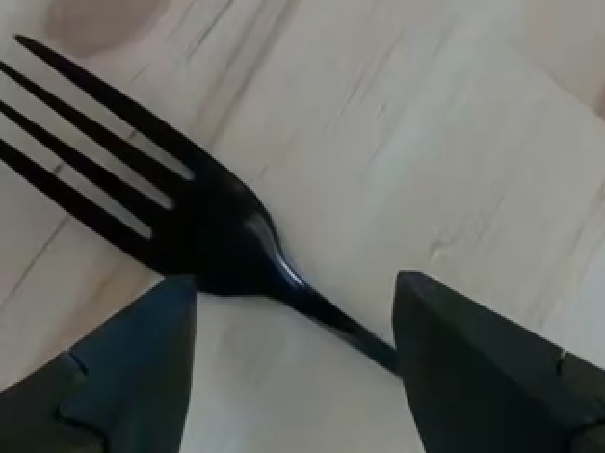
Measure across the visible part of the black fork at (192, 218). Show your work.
Real size ≈ 2.3 cm
Edges: (157, 270), (228, 169)
Apparent size = sqrt((228 - 157)^2 + (270 - 169)^2) = 123 px
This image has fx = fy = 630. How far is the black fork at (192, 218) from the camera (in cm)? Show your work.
Depth = focal length * real size / apparent size = 630 * 2.3 / 123 = 11.8 cm
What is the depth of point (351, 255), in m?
0.125
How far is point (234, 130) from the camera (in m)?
0.118
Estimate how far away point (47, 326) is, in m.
0.112
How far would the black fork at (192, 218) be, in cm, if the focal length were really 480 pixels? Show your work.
Depth = focal length * real size / apparent size = 480 * 2.3 / 123 = 9.0 cm
